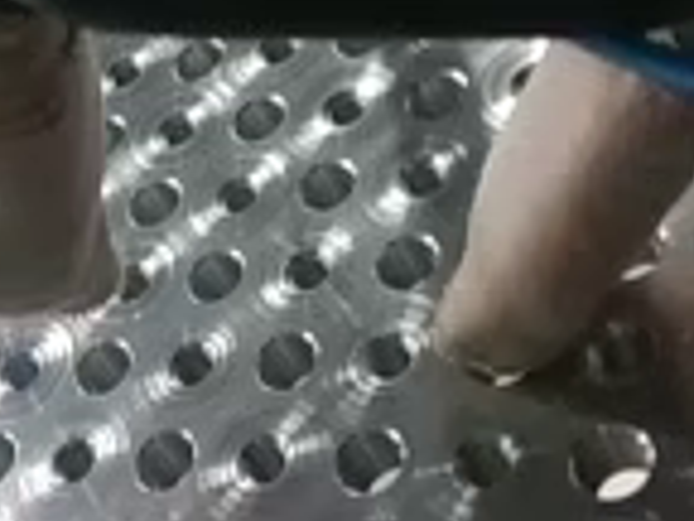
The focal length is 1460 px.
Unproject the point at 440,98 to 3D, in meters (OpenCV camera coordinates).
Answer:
(0.013, -0.022, 0.204)

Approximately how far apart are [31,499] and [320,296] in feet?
0.152

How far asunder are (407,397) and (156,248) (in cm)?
5.0

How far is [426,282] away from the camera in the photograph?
186 millimetres

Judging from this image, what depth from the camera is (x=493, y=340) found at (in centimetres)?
16.7

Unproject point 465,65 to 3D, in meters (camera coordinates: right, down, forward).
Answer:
(0.016, -0.027, 0.206)

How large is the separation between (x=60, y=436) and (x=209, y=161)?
47mm

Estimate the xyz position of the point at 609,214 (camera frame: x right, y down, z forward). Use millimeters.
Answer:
(25, -4, 143)

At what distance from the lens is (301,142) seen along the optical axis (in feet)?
0.688

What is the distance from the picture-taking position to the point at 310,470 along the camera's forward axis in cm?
17.7

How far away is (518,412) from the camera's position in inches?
6.71

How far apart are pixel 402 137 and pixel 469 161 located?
12 mm

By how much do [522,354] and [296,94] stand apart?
66 mm

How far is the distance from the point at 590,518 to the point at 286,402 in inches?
1.66

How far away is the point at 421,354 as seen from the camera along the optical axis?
0.180m

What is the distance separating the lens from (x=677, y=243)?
175 millimetres

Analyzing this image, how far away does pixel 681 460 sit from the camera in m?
0.159

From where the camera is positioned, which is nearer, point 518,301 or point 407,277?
point 518,301

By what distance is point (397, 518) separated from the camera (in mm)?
168
